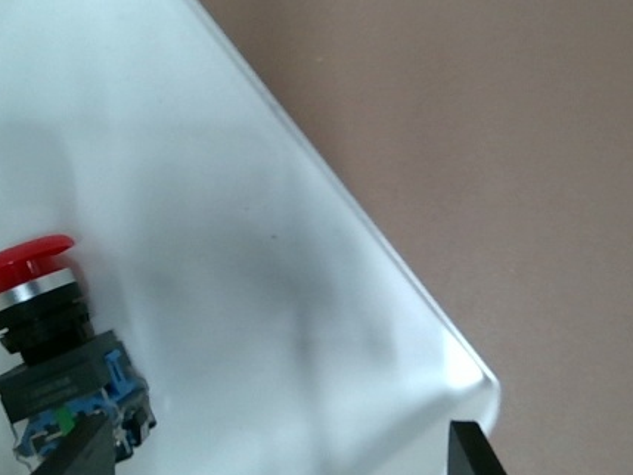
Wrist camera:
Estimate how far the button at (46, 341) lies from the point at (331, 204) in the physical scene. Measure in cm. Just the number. 11.0
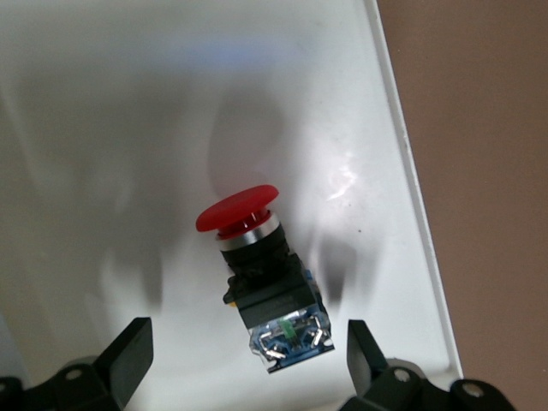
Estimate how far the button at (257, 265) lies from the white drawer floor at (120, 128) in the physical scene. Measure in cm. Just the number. 9.2
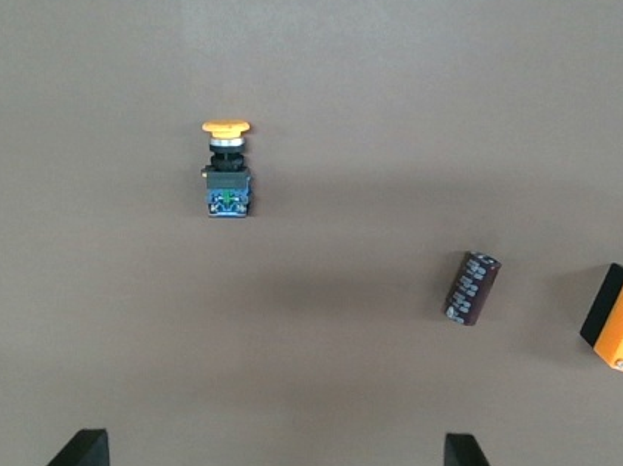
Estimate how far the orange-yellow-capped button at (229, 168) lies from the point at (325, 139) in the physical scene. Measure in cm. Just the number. 8.6
